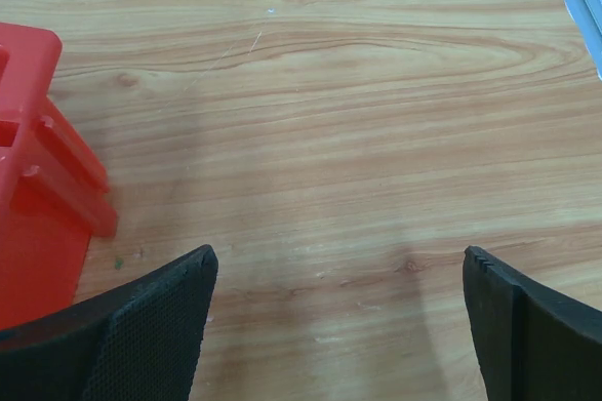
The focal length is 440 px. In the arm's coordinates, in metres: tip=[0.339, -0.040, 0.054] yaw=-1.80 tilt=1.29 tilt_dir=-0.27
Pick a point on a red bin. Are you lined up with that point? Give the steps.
Red bin: at (18, 208)
Where the gripper would land if it went straight down: (327, 286)
Offset right in the picture ≈ -0.091 m
Offset up in the picture ≈ 0.004 m
Picture right, in the arm's axes = (cos(yaw), sin(yaw)) = (cos(-1.80), sin(-1.80)) = (-0.227, -0.974)
Picture up, in the arm's axes = (-sin(yaw), cos(yaw)) = (0.974, -0.227)
Move = offset right × picture right + offset up × picture up = -0.091 × (-0.227, -0.974) + 0.004 × (0.974, -0.227) = (0.025, 0.088) m
Goal = tip + move = (0.339, -0.040) + (0.025, 0.088) = (0.364, 0.048) m
Distance to move = √(0.025² + 0.088²) = 0.091 m
Lined up (within 0.02 m)? 0.091 ≥ 0.02, so no
